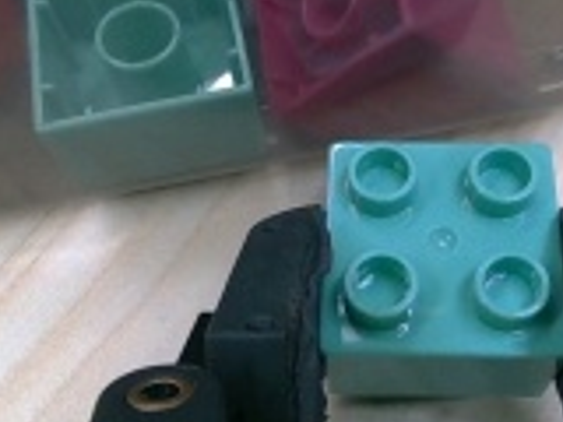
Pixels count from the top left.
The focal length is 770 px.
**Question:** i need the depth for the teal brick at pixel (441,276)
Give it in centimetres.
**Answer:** I'd say 8.8 centimetres.

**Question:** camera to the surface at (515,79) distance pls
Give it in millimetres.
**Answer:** That's 124 millimetres.

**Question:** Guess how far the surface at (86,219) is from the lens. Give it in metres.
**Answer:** 0.139 metres.

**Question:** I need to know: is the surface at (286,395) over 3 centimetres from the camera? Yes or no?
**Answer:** Yes.

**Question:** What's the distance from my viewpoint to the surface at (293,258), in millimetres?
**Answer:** Roughly 86 millimetres.

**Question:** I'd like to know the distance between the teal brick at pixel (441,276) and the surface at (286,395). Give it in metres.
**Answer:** 0.026 metres or so.

